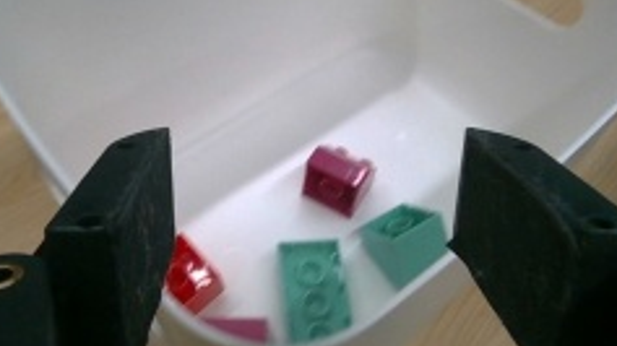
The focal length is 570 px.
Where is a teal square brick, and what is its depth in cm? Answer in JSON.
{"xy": [404, 235], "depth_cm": 27.7}
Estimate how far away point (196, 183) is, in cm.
32.7
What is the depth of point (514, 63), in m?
0.33
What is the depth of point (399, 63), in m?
0.39
